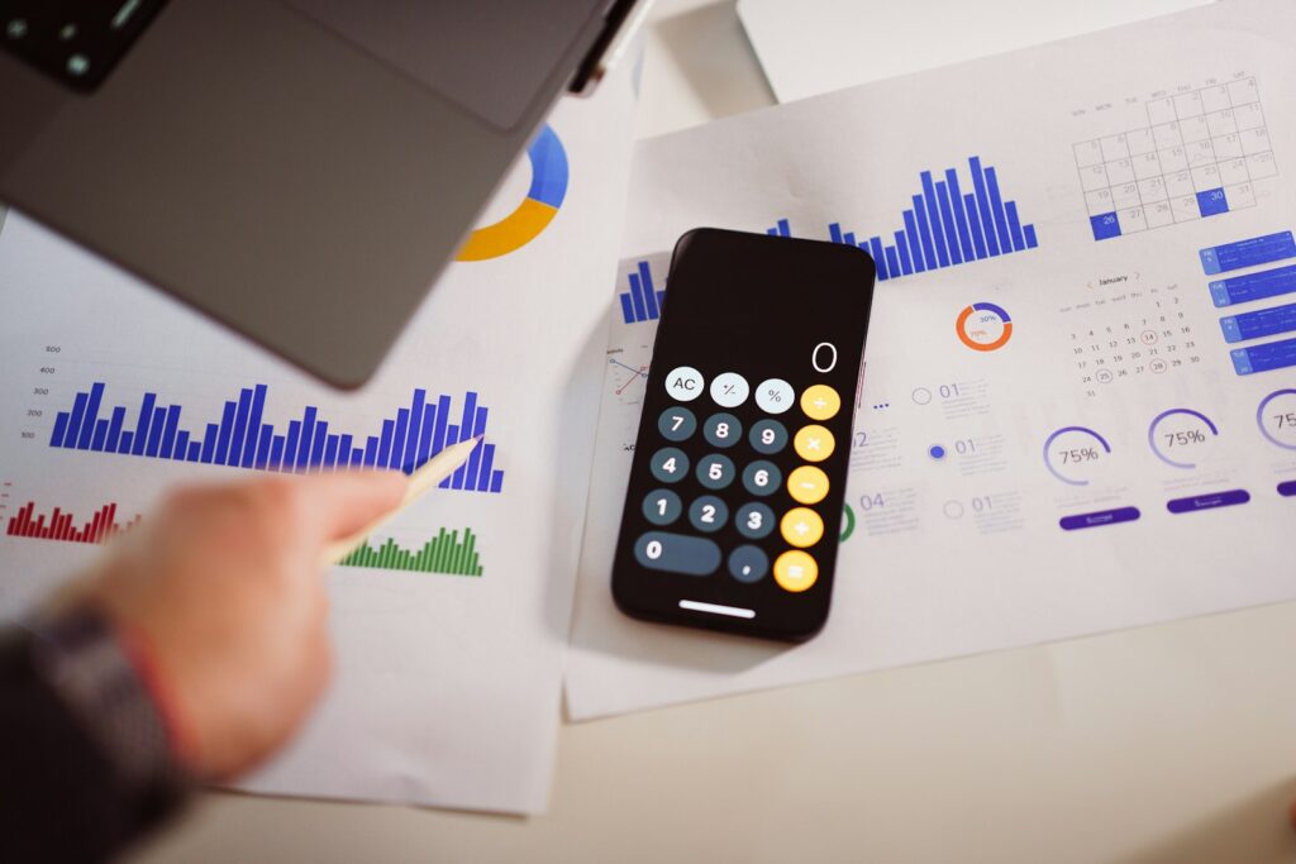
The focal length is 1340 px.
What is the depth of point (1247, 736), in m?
0.444
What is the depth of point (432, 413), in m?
0.496
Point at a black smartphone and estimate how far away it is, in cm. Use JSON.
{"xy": [744, 434], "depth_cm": 47.5}
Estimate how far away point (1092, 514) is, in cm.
46.3
